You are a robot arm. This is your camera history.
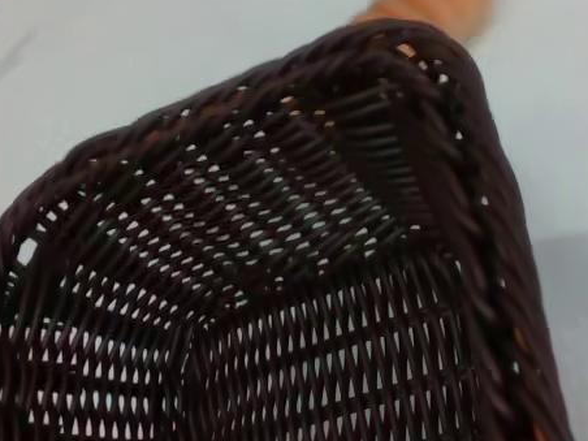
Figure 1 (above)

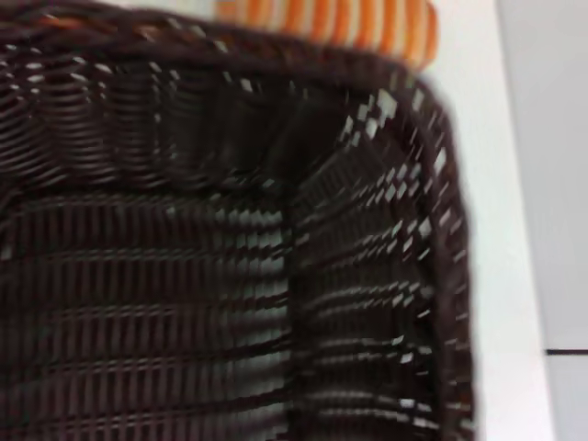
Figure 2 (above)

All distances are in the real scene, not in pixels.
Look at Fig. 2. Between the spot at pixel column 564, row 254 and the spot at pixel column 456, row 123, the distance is 118 millimetres.
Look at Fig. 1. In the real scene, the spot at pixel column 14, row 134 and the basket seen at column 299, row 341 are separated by 315 millimetres, point to point.
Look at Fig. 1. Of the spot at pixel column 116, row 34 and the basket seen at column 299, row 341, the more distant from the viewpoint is the spot at pixel column 116, row 34.
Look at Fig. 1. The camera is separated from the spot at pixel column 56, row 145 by 572 millimetres.
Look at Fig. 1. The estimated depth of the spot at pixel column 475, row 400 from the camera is 339 millimetres.
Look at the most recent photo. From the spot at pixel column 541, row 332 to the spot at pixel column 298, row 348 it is 195 millimetres.
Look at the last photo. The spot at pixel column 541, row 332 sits 402 millimetres from the camera.
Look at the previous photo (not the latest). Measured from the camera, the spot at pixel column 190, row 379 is 410 millimetres away.
